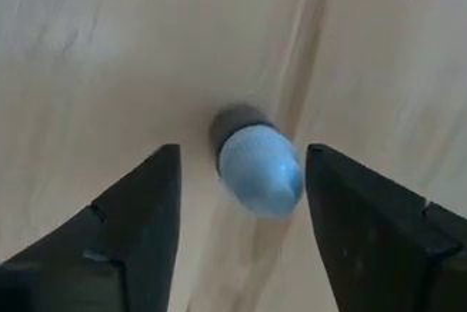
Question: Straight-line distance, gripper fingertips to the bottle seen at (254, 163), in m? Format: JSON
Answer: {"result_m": 0.006}

